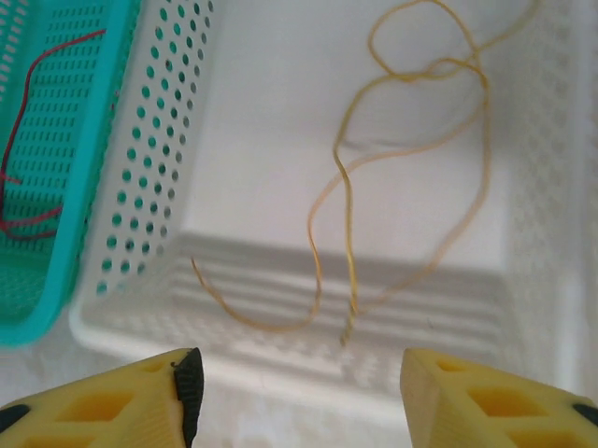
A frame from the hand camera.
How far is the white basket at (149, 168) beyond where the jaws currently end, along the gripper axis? 0.175 meters
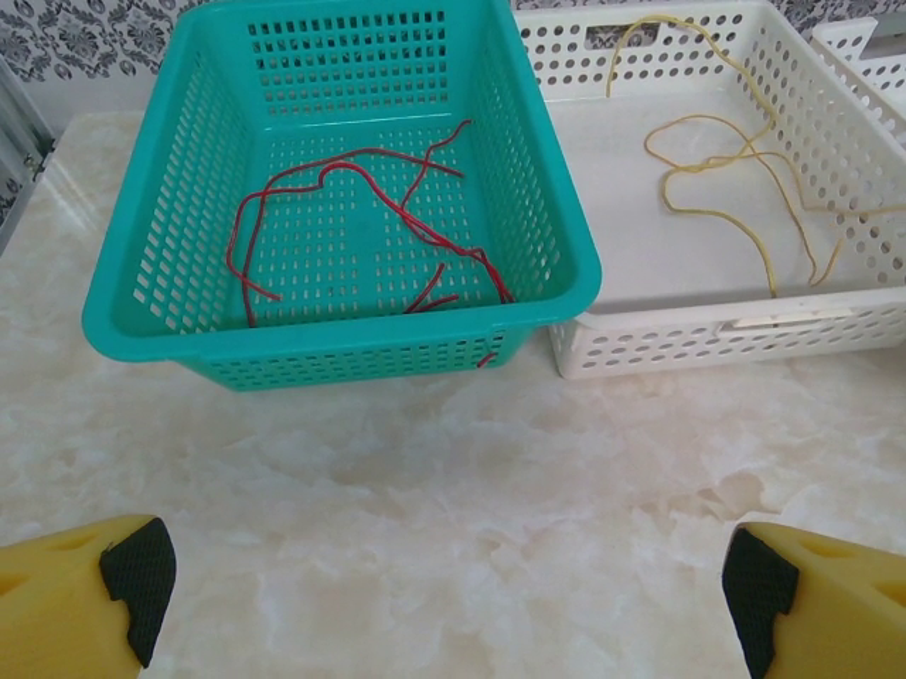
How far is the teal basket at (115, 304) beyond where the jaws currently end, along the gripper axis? 0.188 meters
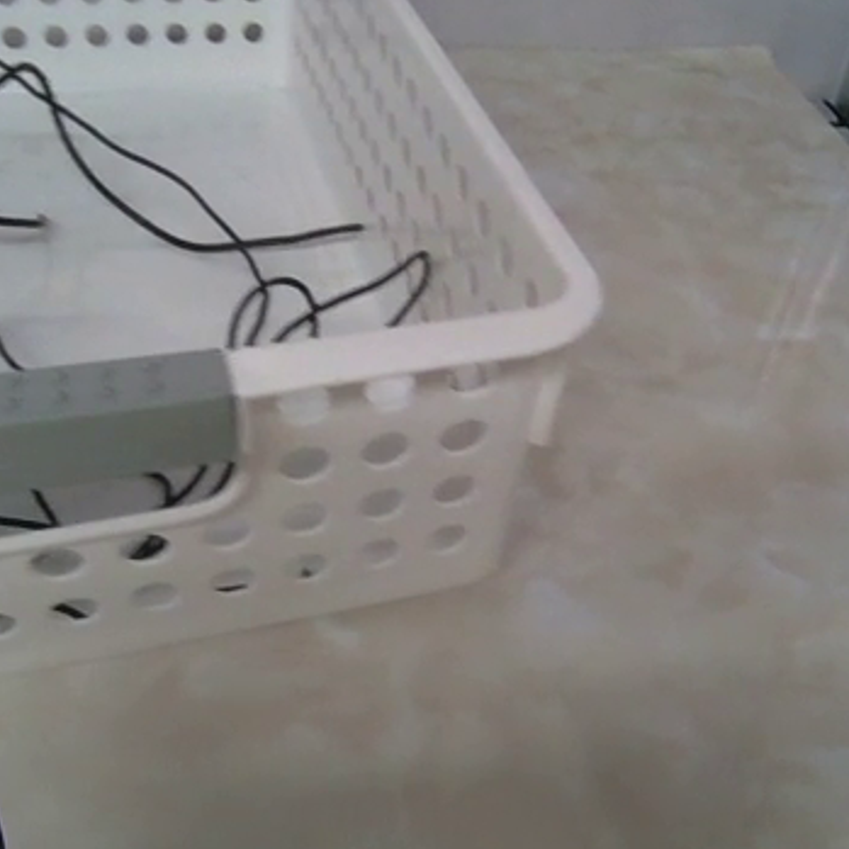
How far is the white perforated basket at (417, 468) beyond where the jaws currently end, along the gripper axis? 0.086 meters
